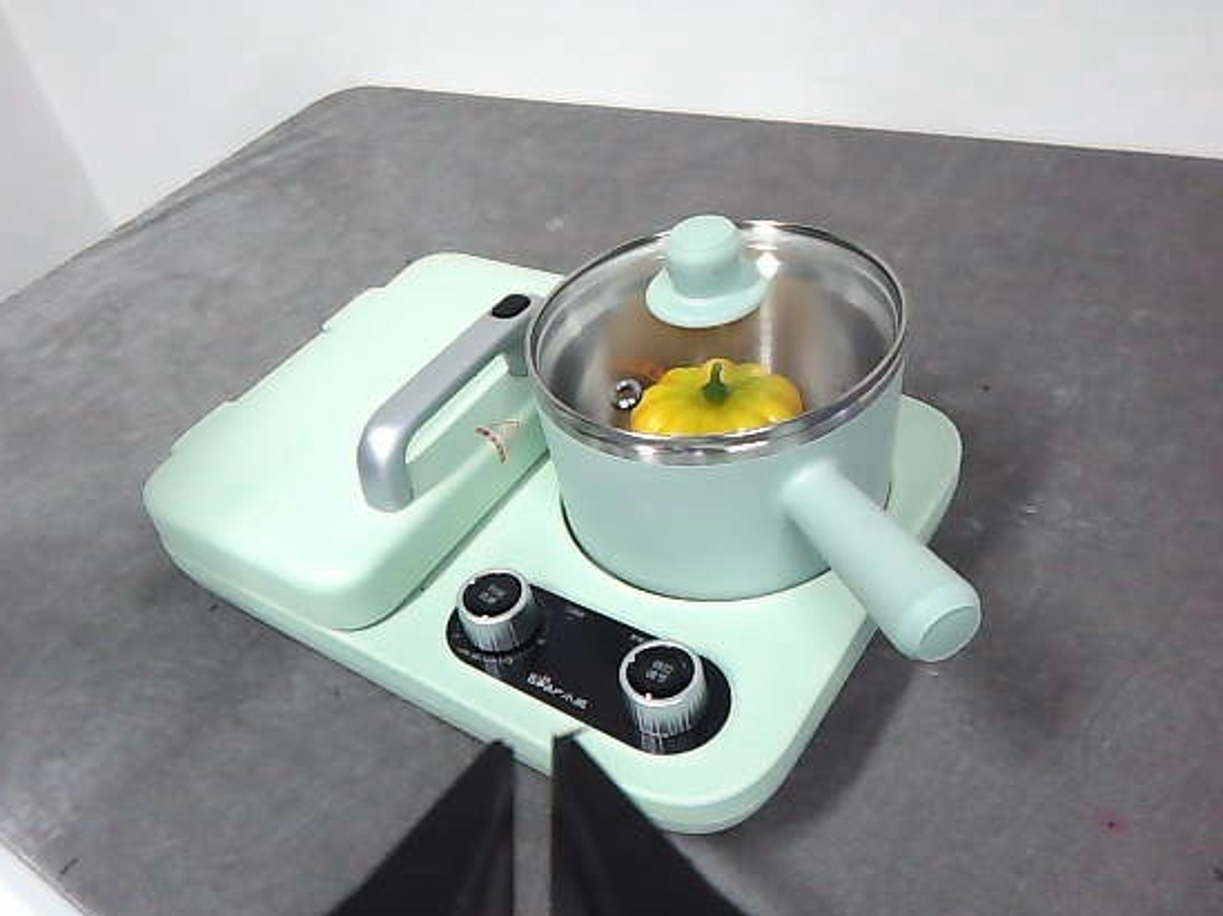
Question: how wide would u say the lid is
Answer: Approx. 3.7 inches

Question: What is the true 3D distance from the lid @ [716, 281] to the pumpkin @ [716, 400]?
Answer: Approx. 2.6 inches

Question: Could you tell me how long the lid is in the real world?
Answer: Approx. 5.9 inches

